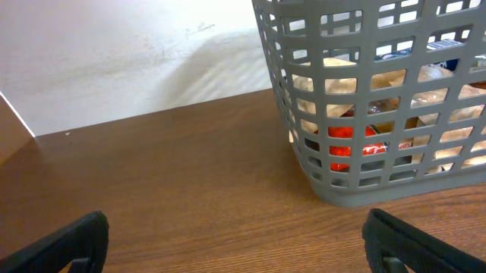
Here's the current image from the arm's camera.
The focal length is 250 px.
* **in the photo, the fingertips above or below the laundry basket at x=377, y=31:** below
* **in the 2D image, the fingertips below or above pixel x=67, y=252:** above
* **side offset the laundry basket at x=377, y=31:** right by 8.7 cm
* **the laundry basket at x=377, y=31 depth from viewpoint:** 15.8 cm
